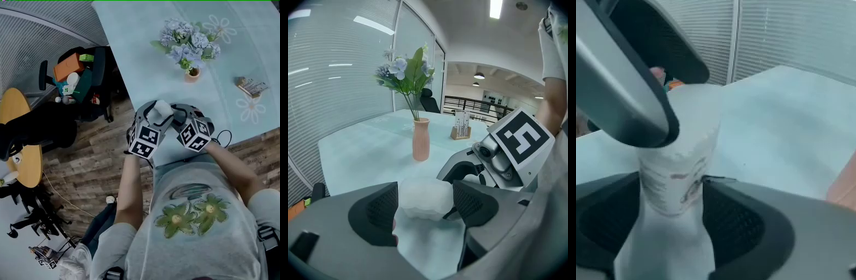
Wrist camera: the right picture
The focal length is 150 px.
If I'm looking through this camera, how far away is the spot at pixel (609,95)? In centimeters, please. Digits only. 4.8
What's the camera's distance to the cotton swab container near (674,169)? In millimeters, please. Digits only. 71
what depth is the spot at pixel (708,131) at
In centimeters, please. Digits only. 7.8
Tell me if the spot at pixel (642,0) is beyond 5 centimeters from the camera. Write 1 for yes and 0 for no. 1
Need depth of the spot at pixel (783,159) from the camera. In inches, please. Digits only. 7.7
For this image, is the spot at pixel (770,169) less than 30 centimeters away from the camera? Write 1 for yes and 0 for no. 1
